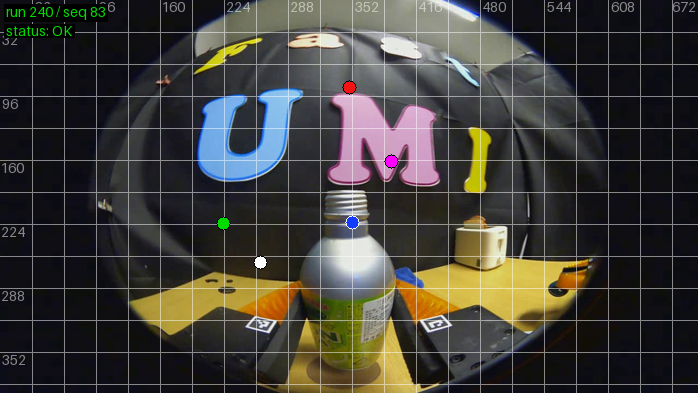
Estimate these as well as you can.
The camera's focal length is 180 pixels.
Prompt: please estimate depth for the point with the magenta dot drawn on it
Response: 41.7 cm

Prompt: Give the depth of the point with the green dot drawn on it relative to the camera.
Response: 36.1 cm

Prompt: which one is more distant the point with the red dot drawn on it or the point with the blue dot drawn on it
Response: the point with the red dot drawn on it

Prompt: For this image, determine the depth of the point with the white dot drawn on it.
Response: 40.1 cm

